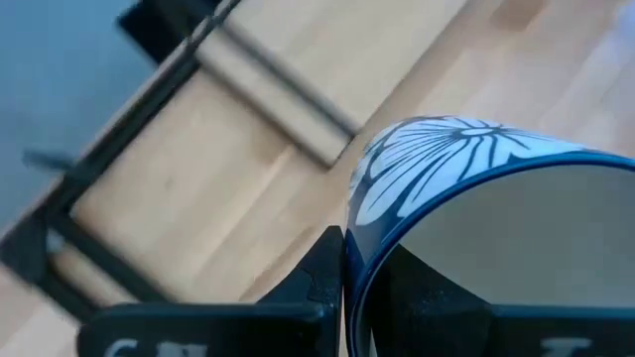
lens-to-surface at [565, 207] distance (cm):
11.2
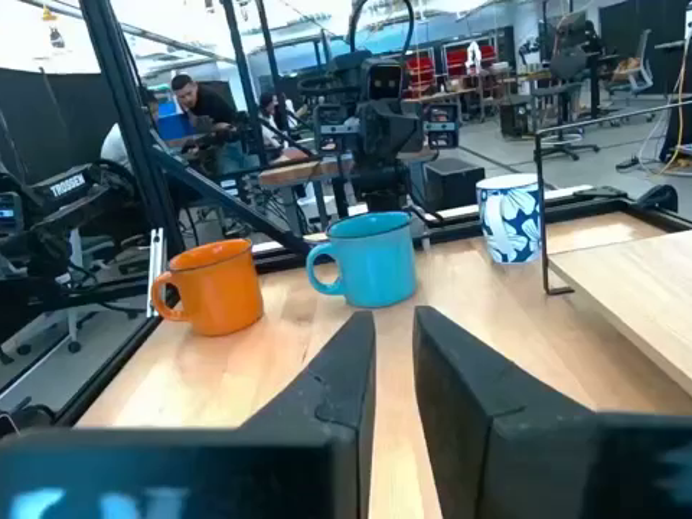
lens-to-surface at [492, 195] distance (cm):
59.9
